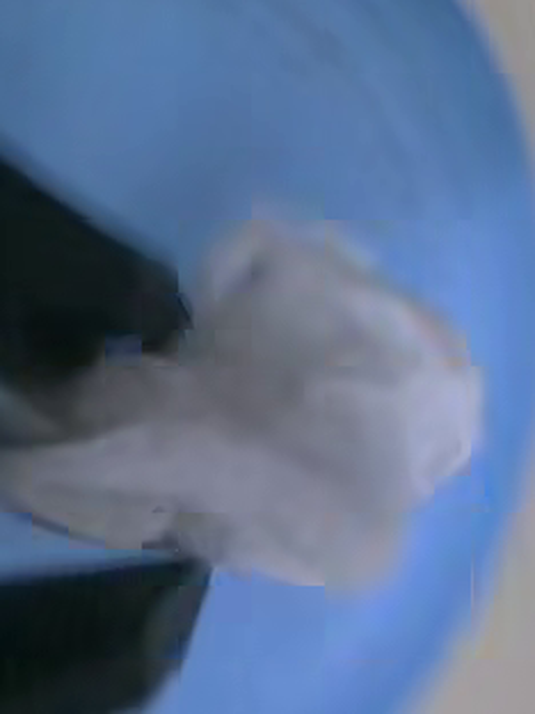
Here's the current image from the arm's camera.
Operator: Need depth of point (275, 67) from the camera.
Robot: 17.4 centimetres
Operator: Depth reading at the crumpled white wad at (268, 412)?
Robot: 9.0 centimetres
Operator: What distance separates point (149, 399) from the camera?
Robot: 8.3 centimetres
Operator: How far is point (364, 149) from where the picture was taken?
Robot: 19.3 centimetres
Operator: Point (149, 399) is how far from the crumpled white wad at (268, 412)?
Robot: 1.3 centimetres
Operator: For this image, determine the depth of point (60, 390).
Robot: 8.4 centimetres
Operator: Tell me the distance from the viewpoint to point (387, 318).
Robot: 10.2 centimetres
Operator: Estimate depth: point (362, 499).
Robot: 9.4 centimetres
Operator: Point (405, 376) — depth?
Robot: 9.9 centimetres
